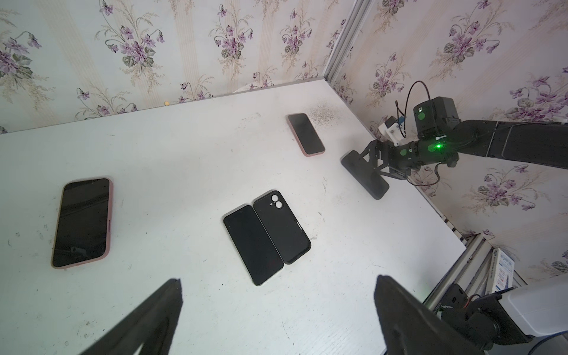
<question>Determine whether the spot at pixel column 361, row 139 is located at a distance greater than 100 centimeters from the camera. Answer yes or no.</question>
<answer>no</answer>
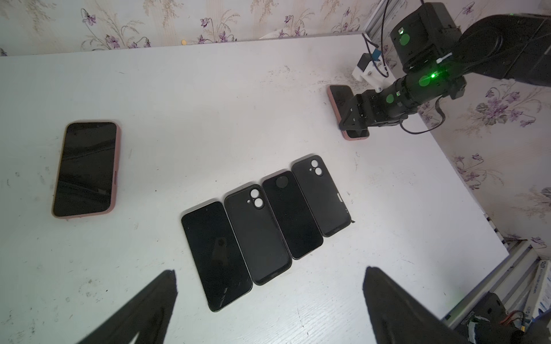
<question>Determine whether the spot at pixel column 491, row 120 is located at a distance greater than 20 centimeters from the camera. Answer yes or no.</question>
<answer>yes</answer>
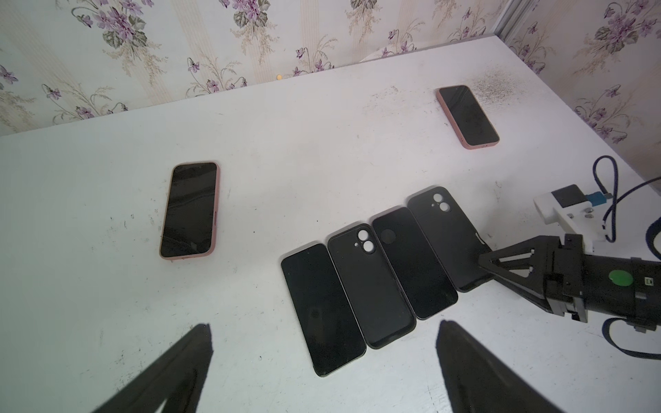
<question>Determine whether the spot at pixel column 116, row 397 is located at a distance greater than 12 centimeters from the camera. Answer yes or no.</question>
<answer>no</answer>
